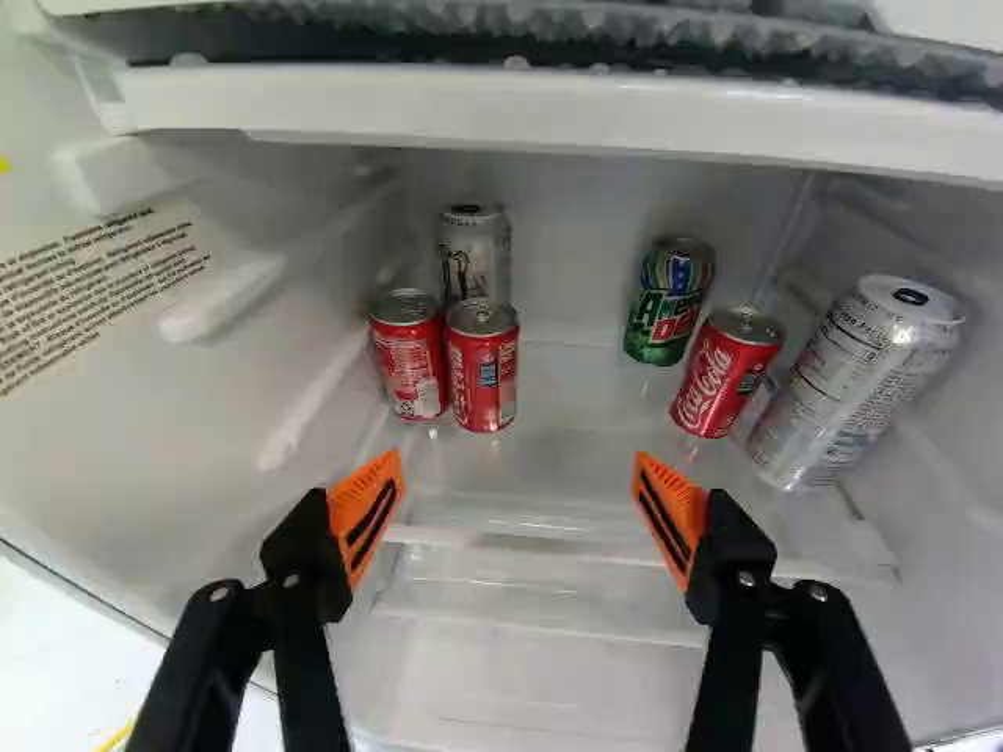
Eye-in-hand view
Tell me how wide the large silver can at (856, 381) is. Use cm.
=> 6.8 centimetres
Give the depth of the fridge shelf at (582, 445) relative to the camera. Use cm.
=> 40.3 centimetres
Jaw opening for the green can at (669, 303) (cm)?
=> 6.4 centimetres
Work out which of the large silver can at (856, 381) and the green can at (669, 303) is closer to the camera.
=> the large silver can
